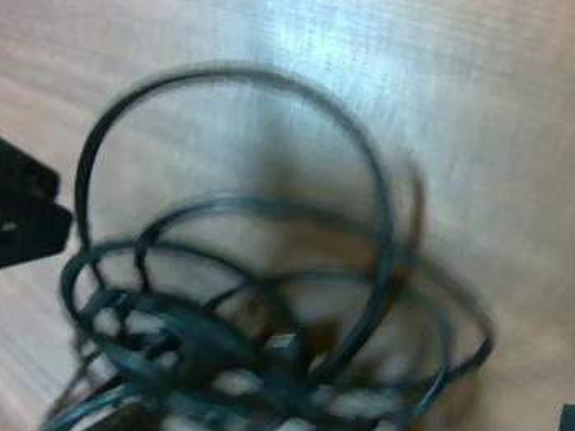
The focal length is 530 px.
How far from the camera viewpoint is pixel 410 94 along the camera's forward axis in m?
0.185

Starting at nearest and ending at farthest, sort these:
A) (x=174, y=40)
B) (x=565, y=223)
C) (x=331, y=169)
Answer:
(x=565, y=223)
(x=331, y=169)
(x=174, y=40)

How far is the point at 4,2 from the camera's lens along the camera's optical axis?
33.1cm

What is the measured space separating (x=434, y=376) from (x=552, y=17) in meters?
0.122

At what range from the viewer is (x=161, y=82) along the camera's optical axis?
252mm

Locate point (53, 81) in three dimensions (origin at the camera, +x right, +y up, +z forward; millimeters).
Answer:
(-118, 68, 294)

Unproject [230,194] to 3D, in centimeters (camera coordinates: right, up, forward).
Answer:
(-2.2, 0.8, 21.9)

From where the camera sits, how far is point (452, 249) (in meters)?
0.167

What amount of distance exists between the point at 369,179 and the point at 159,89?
11.5cm

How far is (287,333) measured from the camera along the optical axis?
0.193 m

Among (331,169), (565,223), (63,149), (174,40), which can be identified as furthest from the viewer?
(63,149)

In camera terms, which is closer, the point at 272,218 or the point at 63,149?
the point at 272,218

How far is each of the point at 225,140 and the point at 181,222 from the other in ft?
0.127

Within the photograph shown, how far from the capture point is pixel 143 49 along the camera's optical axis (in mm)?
262

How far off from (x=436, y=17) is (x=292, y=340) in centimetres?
12.6

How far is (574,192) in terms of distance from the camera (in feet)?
0.493

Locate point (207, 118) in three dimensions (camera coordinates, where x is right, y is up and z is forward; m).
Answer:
(-0.033, 0.041, 0.233)

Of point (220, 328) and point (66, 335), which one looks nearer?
point (220, 328)

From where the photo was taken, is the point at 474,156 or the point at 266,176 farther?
the point at 266,176

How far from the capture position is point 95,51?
0.280 metres

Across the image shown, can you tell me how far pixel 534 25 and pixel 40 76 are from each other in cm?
24.8

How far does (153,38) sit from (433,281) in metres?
0.176

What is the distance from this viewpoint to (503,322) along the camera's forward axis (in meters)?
0.155
